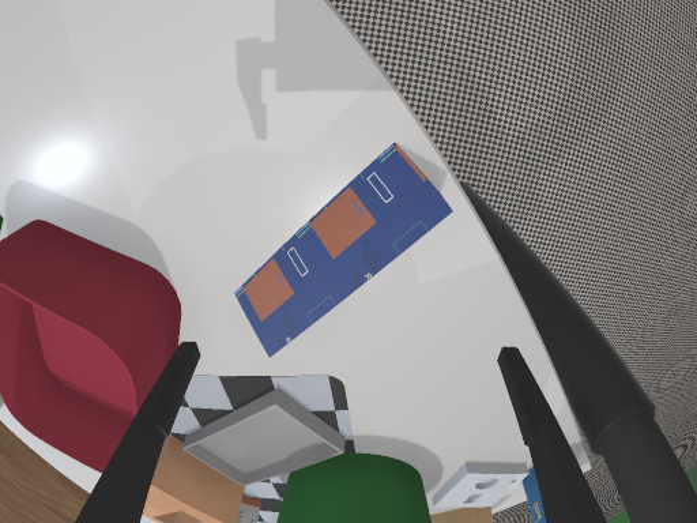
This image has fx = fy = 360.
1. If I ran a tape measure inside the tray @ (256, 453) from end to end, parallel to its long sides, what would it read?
~137 millimeters
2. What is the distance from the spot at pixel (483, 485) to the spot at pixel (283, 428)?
~241 millimeters
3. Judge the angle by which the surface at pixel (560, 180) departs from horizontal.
~0 deg
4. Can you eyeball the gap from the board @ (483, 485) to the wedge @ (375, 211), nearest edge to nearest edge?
~251 millimeters
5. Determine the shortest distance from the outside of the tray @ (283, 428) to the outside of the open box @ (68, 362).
~20 millimeters
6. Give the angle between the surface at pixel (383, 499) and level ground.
~85 deg
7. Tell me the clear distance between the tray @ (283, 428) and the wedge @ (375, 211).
~60 millimeters
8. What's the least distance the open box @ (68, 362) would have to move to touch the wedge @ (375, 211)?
~44 millimeters
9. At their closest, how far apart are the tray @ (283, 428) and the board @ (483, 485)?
~138 millimeters
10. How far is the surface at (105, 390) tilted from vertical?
~90 deg
